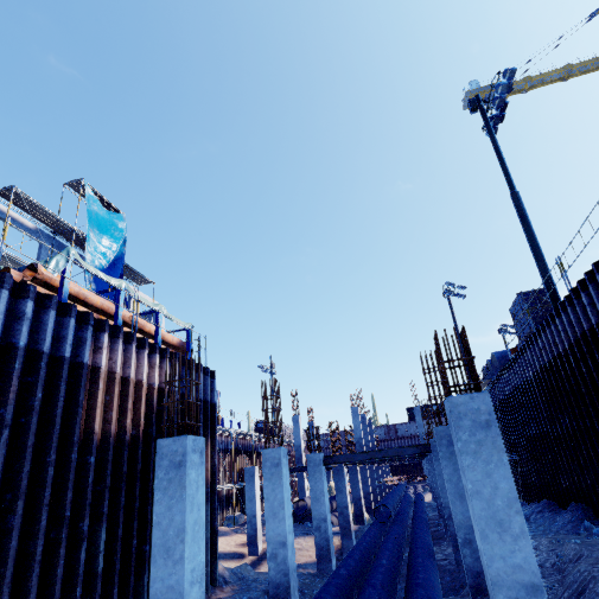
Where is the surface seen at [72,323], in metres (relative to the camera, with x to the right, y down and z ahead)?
(-4.94, 0.56, 8.46)

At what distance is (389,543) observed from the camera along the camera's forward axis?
999 cm

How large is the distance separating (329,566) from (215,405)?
7.41m

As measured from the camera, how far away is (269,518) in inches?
403

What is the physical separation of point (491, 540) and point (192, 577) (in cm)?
455

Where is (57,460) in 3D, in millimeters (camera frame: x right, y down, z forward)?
(-4753, 3210, 7466)

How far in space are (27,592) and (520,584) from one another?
7661mm

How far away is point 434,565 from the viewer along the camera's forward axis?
7985 mm

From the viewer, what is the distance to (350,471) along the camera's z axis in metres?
23.8

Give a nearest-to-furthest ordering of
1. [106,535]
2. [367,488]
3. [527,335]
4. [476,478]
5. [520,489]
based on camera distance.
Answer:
[476,478] < [106,535] < [527,335] < [520,489] < [367,488]

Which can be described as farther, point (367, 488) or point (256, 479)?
point (367, 488)

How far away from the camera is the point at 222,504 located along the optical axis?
28.0 meters

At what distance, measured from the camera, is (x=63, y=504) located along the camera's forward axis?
7.23 meters

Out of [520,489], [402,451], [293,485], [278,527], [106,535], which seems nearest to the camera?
[106,535]

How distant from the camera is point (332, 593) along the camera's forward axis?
642cm

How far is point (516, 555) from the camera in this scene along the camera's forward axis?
15.1 ft

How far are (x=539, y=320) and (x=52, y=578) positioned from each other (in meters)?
18.3

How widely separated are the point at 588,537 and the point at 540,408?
21.0 ft

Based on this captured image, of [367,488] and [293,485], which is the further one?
[293,485]

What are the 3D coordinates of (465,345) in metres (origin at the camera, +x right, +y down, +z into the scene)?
(2.78, 0.79, 6.19)

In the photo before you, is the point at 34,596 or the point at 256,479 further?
the point at 256,479

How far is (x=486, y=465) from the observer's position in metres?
5.11

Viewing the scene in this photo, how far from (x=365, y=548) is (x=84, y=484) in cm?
736
